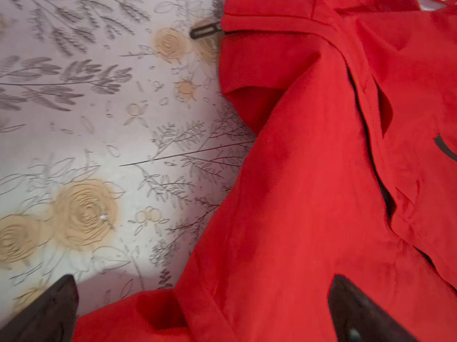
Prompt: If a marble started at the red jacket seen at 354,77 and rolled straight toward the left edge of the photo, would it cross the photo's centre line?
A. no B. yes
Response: B

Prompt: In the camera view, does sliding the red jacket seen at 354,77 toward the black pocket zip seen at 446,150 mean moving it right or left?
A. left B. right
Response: B

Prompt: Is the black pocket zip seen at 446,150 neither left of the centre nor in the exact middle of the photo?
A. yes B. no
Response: A

